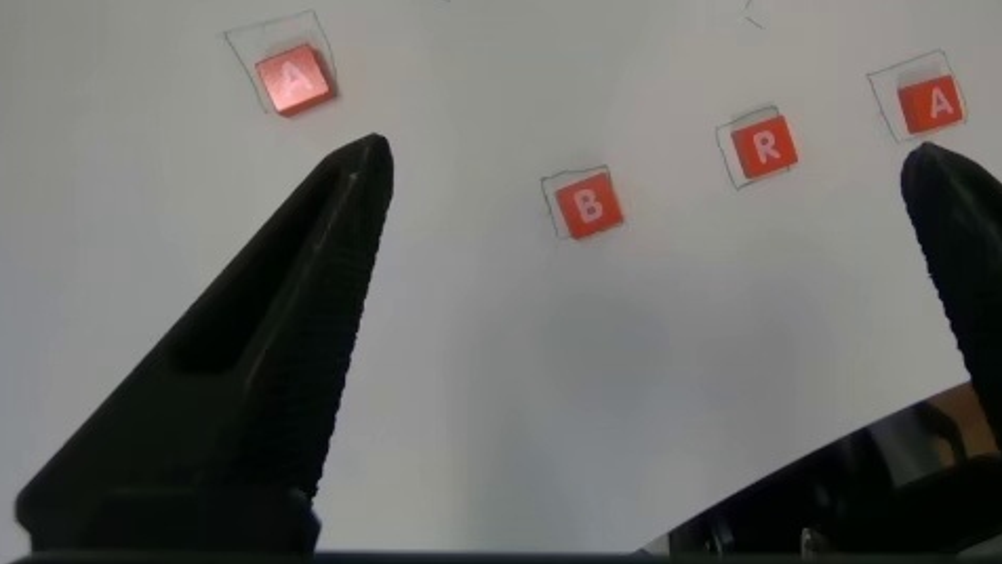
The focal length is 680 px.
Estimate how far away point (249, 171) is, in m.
0.367
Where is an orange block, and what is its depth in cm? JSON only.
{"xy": [295, 81], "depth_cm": 35.9}
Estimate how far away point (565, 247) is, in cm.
39.3
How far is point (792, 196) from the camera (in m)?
0.417
